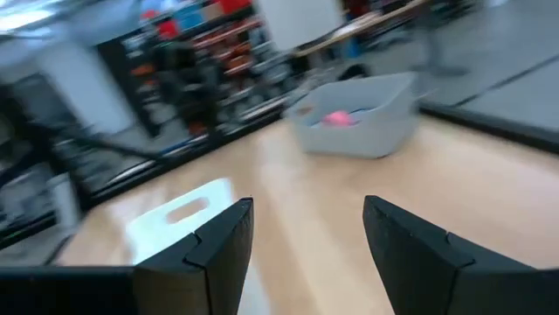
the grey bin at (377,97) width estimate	20 centimeters
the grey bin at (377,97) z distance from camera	52 centimeters
